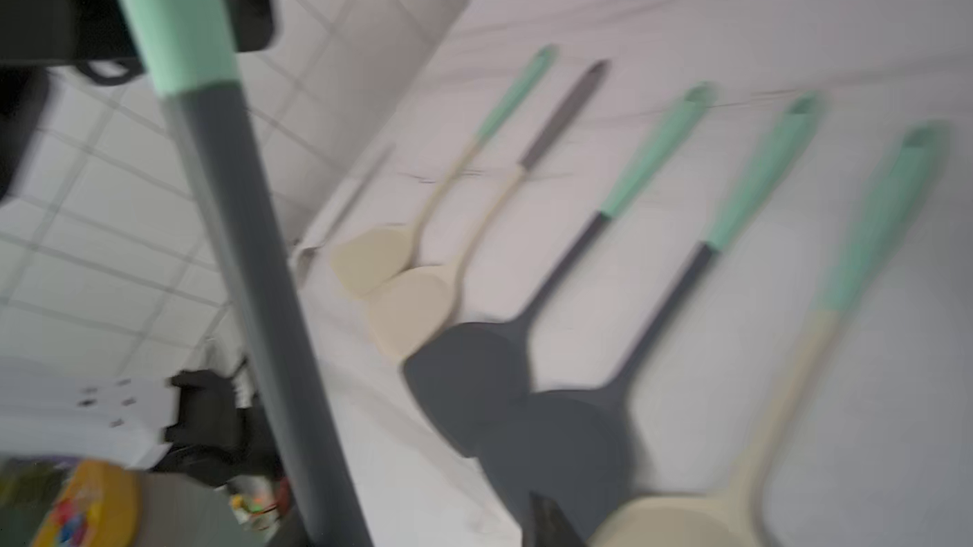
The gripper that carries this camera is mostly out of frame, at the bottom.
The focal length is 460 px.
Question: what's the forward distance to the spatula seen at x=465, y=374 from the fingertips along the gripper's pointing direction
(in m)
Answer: 0.240 metres

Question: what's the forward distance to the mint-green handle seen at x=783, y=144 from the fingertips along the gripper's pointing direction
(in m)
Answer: 0.241 metres

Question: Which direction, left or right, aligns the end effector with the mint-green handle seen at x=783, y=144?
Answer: right

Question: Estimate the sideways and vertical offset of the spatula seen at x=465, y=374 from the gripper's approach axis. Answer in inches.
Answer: right by 1.3 inches; down by 6.3 inches

